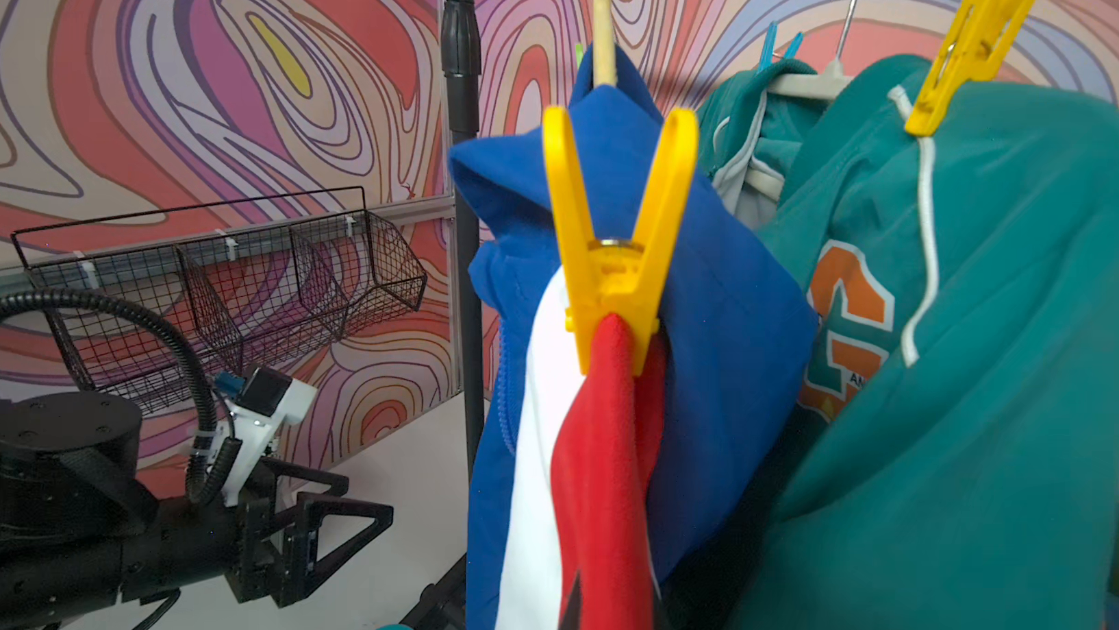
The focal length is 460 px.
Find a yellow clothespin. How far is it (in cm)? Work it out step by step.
Pixel: (995, 6)
Edges: (947, 36), (1000, 64)
Size in pixels = √((1000 - 947)² + (64 - 36)²) = 60 px
True size ≈ 2.1 cm
Depth = focal length · true size / size in pixels = 460 · 2.1 / 60 = 16.1 cm
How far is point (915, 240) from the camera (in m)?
0.175
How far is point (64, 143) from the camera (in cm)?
46.9
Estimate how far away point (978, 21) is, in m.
0.161
